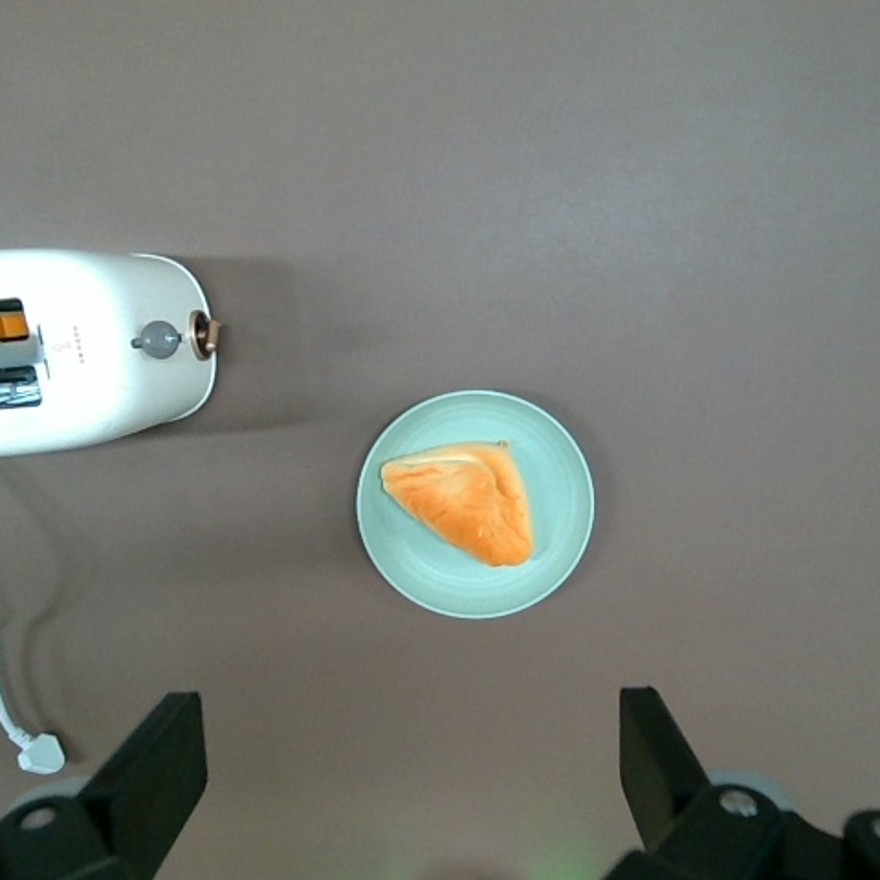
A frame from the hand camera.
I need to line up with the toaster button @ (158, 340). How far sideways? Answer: Around 18.7cm left.
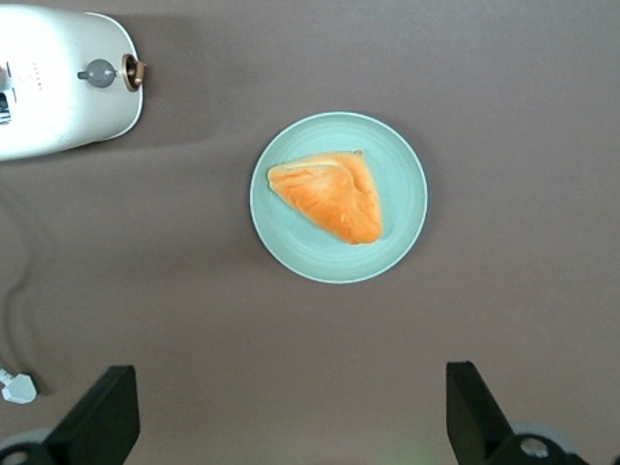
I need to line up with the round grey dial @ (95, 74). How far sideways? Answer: Around 19.1cm left.
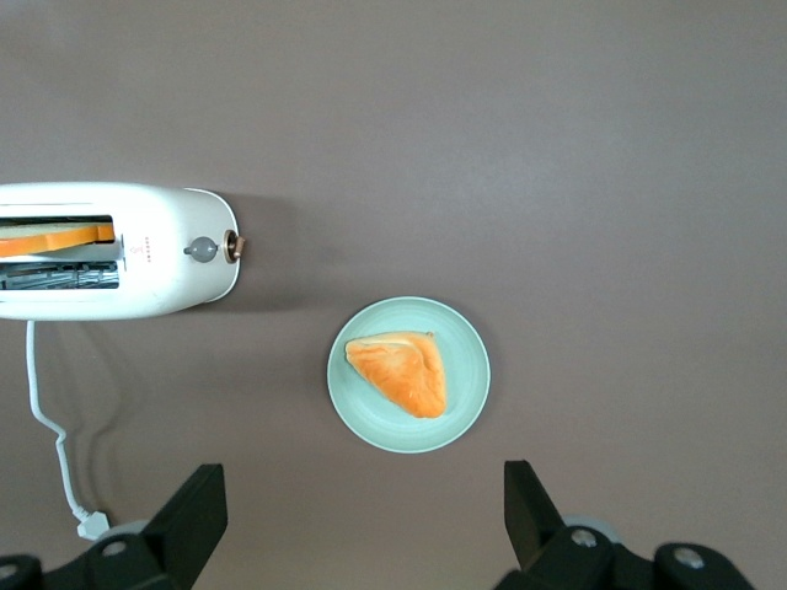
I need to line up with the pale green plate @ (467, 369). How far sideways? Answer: Around 9.3cm right.
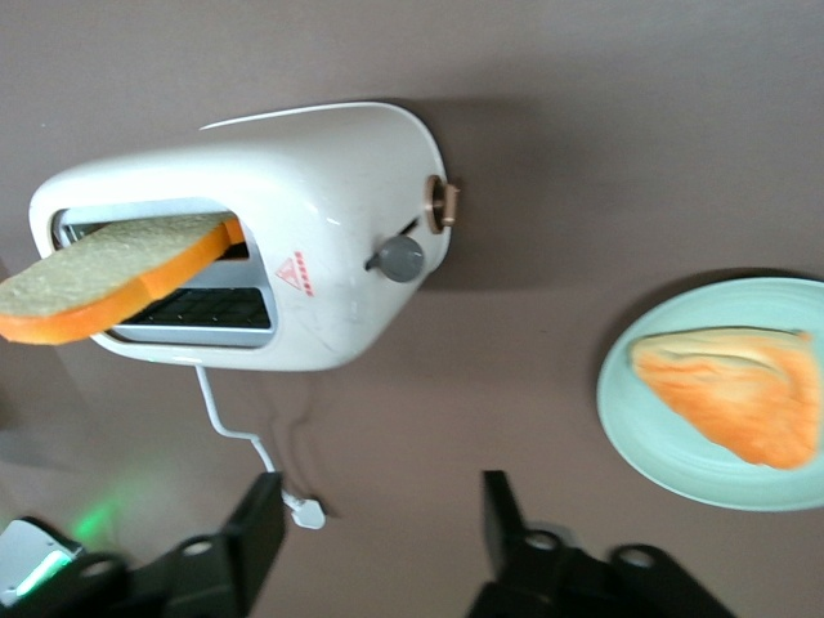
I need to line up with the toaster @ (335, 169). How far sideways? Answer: Around 3.0cm left.
